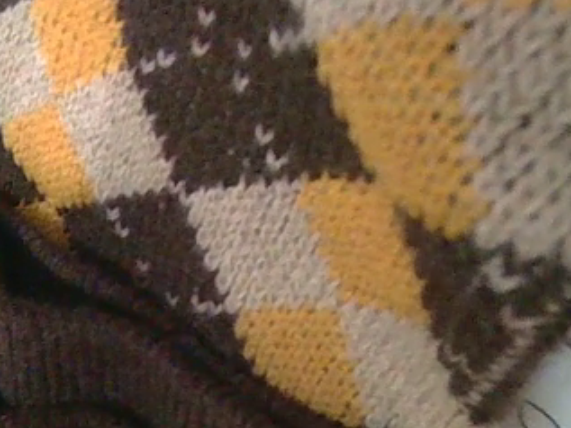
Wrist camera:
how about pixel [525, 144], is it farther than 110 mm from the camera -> No
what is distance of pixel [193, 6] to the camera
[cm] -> 6.6 cm
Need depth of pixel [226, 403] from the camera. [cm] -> 6.7 cm
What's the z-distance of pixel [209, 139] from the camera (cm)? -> 6.8 cm
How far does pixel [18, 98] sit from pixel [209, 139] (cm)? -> 2.6 cm
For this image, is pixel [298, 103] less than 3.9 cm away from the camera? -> No
